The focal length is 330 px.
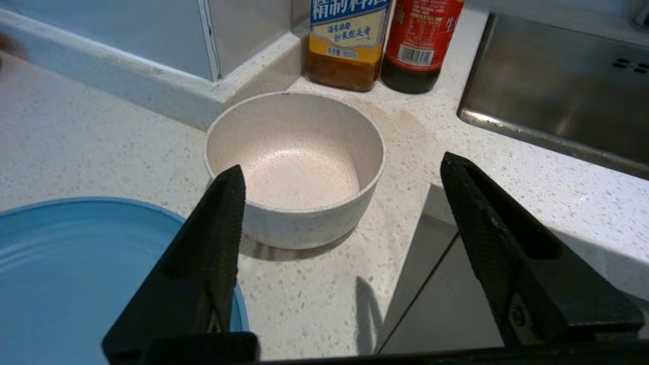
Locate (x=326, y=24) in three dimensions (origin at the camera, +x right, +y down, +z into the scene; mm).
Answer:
(3, -158, 319)

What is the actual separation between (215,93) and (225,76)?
0.021m

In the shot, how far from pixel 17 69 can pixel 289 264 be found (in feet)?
1.306

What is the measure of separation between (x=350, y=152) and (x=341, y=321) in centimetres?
13.6

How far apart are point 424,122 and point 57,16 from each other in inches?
15.03

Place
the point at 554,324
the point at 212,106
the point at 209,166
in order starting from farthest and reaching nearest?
the point at 212,106 > the point at 209,166 > the point at 554,324

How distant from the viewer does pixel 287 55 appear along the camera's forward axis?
1.115ft

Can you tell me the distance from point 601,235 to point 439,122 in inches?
6.37

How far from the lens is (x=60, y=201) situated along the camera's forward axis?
0.220 meters

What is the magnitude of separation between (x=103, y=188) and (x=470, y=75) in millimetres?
397

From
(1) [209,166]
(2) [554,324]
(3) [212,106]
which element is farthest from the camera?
(3) [212,106]

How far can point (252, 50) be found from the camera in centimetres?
31.3

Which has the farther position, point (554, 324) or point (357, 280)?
point (357, 280)

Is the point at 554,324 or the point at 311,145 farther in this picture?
the point at 311,145

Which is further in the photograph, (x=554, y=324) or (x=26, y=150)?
(x=26, y=150)

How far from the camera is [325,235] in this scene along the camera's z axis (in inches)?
8.26

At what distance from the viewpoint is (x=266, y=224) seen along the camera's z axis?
0.198 m

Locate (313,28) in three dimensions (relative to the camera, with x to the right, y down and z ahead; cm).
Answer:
(-1.0, -15.7, 32.5)

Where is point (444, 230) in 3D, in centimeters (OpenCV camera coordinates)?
(11.5, 4.2, 31.2)

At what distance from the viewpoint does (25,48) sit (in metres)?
0.364

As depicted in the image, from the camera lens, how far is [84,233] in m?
0.221

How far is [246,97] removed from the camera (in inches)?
11.84

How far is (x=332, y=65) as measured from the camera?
0.349 metres
